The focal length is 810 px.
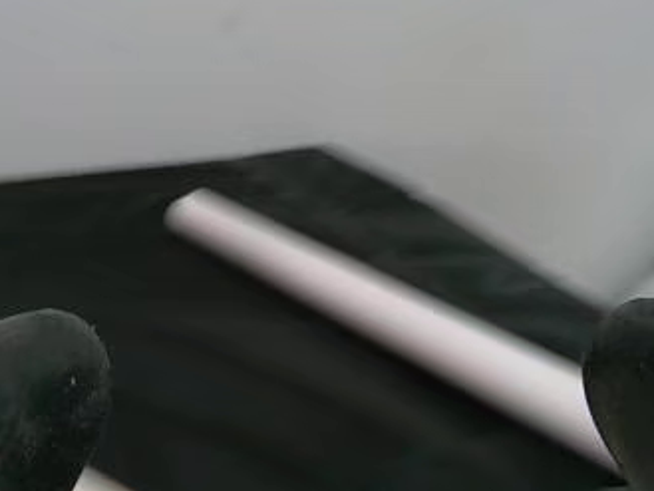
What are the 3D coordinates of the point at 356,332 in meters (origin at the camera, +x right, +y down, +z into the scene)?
(0.017, 0.053, 0.483)

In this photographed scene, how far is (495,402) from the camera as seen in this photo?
0.441 meters

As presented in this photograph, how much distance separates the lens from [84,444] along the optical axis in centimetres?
9.0

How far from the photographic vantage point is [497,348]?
45.1cm

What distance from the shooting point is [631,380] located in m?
0.092

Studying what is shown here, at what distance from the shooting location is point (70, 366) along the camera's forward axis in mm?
85

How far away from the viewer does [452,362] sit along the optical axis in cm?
45.2

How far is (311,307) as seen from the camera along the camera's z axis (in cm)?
49.4

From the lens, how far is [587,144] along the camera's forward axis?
860 millimetres

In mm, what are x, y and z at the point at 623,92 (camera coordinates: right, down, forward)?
(306, -158, 862)

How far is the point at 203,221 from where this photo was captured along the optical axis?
53.0 cm

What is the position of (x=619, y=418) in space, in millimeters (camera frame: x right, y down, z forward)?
(34, 20, 95)
